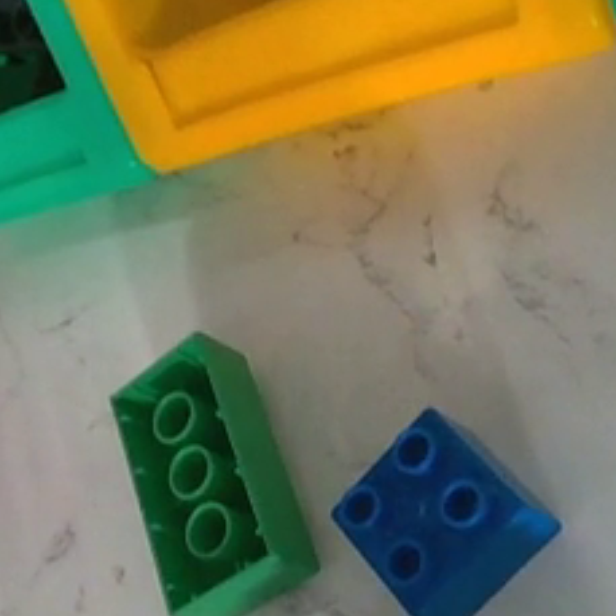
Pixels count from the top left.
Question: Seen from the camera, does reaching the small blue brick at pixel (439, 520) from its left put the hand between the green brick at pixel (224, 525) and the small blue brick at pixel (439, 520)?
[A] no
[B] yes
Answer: B

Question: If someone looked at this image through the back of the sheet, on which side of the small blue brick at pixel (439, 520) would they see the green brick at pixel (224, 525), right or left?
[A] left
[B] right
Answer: B

